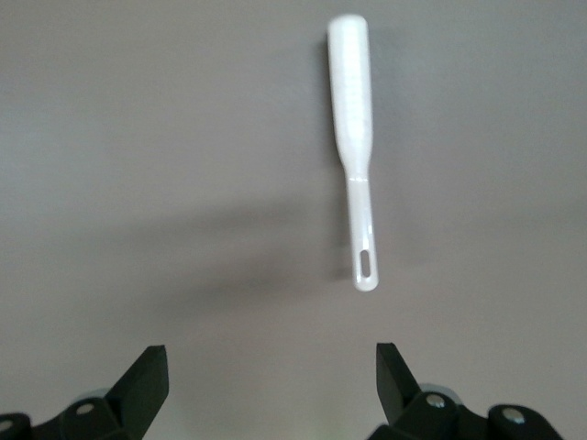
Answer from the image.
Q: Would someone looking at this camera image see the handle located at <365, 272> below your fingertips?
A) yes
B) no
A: B
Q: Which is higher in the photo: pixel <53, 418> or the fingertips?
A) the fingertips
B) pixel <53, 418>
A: A
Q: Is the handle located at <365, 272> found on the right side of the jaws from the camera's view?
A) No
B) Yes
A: B
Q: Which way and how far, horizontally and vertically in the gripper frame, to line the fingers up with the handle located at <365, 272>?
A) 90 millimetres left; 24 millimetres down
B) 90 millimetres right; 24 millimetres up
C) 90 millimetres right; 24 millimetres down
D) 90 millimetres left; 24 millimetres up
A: C
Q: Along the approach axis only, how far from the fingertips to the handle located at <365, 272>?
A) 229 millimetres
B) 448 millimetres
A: A
